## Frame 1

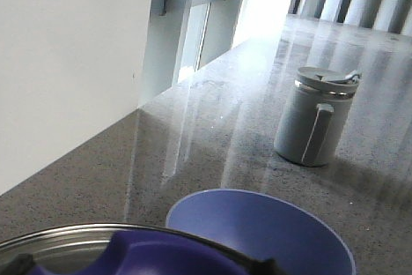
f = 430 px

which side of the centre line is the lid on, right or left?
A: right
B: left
A
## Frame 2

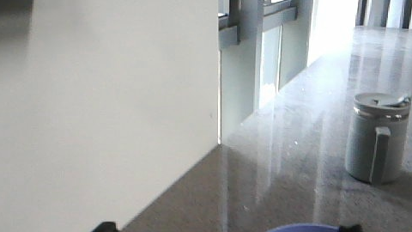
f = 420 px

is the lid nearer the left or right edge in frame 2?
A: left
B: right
B
